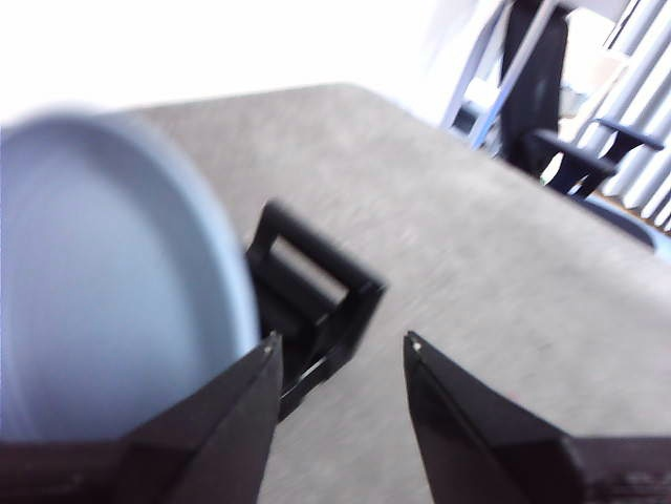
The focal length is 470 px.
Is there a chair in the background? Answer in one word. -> Yes
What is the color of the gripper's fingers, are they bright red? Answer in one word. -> Black
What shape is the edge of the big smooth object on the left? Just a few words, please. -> Curved and rounded
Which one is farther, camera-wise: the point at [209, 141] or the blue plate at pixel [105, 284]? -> the point at [209, 141]
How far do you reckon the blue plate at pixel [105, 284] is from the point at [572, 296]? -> 19.9 inches
